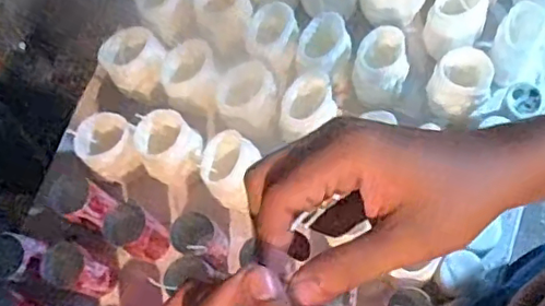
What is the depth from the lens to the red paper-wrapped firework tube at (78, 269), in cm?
74.2
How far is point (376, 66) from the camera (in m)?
0.78
